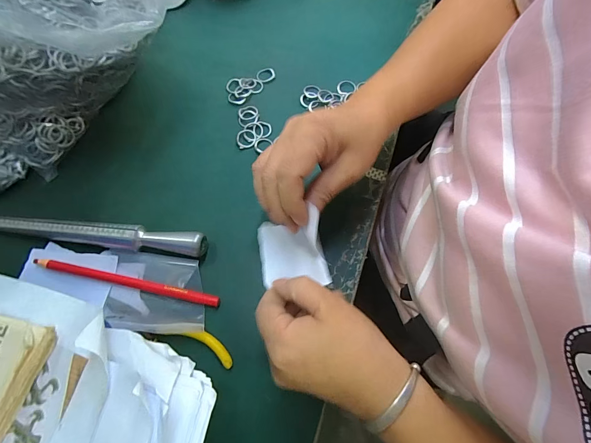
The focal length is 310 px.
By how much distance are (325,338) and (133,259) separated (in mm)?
194

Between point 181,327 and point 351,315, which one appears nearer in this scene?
point 351,315

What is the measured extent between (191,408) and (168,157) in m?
0.26

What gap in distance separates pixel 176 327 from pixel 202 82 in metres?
0.29

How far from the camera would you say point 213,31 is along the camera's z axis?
40.7cm

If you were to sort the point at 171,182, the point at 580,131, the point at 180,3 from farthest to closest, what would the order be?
1. the point at 180,3
2. the point at 171,182
3. the point at 580,131

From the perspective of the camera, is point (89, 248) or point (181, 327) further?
point (89, 248)

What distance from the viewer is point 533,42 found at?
186 millimetres

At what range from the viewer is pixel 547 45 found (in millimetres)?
178

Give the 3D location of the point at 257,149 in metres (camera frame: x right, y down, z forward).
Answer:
(-0.041, -0.078, 0.337)

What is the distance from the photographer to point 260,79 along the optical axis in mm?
381

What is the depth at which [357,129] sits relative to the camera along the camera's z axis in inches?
8.91

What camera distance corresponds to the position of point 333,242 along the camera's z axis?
0.30m

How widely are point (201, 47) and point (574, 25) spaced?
374 mm

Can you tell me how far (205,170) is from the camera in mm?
334

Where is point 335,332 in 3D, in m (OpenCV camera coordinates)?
(0.025, 0.070, 0.197)

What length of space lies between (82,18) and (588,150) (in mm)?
371

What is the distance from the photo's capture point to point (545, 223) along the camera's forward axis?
17.0 centimetres

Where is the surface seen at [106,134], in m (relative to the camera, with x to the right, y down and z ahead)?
(-0.208, -0.096, 0.344)

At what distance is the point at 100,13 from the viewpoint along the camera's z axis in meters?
0.27

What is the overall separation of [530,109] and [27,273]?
400 millimetres

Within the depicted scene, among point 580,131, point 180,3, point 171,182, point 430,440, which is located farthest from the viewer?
point 180,3
